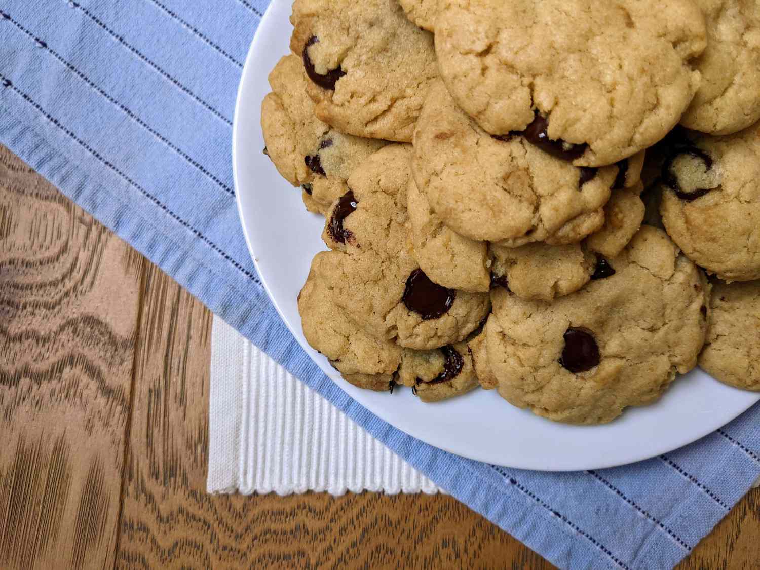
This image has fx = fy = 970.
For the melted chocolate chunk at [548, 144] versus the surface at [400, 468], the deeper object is the surface at [400, 468].
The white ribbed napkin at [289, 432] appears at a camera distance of 379 mm.
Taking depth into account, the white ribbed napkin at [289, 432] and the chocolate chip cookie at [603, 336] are 131 mm apart.
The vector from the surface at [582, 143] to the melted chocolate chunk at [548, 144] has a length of 9 mm.
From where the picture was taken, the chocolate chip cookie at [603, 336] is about 317 mm away.
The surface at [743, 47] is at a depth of 280 mm.
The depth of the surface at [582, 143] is 269 mm.
